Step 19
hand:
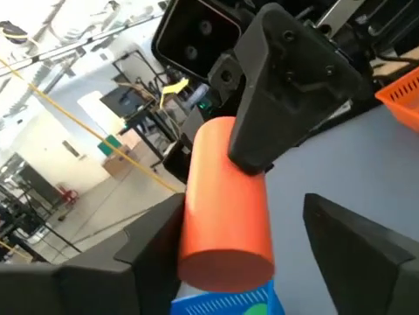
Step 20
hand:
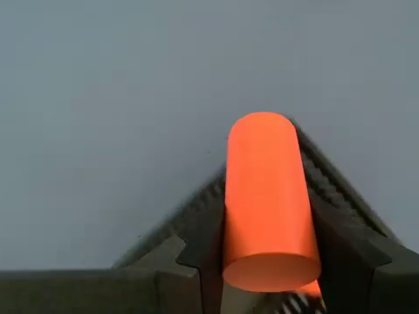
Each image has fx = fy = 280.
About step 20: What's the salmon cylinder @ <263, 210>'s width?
0.028 m
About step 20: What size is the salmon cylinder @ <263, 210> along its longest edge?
0.066 m
